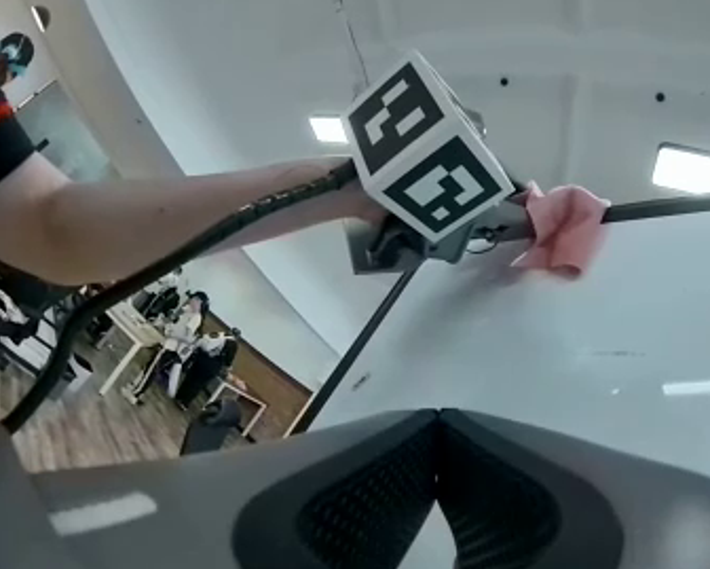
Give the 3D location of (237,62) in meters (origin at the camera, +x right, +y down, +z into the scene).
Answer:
(-1.224, -2.056, 2.691)

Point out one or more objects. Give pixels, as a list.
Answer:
- cloth (561, 227)

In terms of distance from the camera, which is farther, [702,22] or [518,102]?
[518,102]

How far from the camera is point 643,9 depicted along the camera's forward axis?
35.00 inches

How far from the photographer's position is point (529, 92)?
172.1 cm

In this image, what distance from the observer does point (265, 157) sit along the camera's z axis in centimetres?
334.3

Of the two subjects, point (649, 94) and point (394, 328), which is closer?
point (394, 328)

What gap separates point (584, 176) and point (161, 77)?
3.579m

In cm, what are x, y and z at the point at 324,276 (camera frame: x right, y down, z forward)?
(-43.6, -11.7, 461.6)

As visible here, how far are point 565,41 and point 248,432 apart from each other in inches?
256.01

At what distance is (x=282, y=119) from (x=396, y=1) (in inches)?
69.66

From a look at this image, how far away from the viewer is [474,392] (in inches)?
8.78

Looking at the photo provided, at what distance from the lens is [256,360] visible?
6291 millimetres

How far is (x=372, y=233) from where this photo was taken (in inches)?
10.51

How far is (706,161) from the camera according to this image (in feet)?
2.287

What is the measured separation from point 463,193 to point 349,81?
3.003 m

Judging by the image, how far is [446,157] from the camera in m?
0.154
